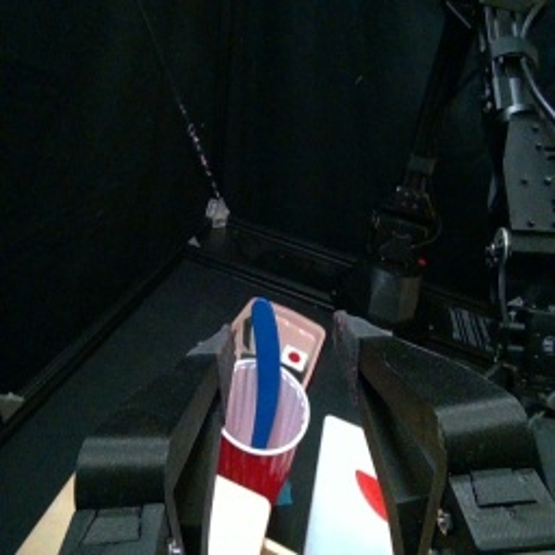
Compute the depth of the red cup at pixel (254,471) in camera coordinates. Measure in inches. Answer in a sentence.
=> Seen from the camera, the red cup at pixel (254,471) lies at a depth of 11 inches.
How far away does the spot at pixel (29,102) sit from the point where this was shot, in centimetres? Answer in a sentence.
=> In camera coordinates, the spot at pixel (29,102) has a depth of 33 centimetres.
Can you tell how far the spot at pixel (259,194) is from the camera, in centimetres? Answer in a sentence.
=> The spot at pixel (259,194) sits 76 centimetres from the camera.
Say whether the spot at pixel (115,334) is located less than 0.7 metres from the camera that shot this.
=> Yes
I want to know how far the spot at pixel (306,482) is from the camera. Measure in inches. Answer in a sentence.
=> The camera is separated from the spot at pixel (306,482) by 14 inches.
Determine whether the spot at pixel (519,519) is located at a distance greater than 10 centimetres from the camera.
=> No
